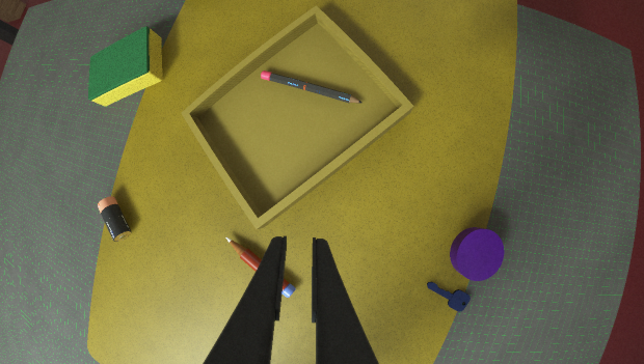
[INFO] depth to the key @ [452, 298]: 11 in
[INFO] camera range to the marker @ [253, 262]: 12 in
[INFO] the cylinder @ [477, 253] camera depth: 10 in
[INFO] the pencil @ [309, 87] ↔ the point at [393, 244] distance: 7 in
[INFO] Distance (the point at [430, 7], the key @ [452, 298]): 12 in
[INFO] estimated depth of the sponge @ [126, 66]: 12 in
